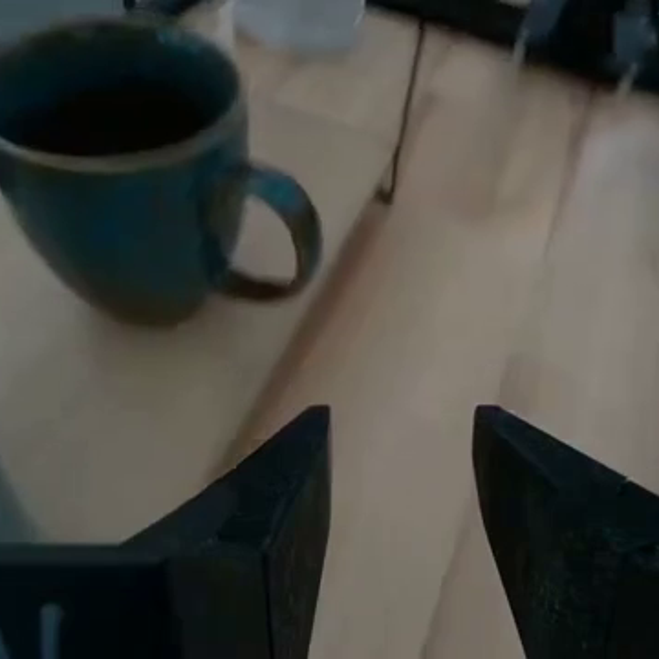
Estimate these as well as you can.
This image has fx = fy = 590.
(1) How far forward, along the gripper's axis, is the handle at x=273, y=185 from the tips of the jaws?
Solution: 0.120 m
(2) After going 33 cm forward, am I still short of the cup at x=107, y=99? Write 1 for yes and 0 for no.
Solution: 0
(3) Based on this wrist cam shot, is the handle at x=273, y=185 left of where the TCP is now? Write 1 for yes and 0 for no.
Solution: 1
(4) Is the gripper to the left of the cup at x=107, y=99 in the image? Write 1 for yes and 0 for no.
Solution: 0
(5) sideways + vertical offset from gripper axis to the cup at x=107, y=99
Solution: left: 0.119 m, up: 0.064 m
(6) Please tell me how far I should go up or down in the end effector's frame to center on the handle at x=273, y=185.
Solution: up: 0.033 m
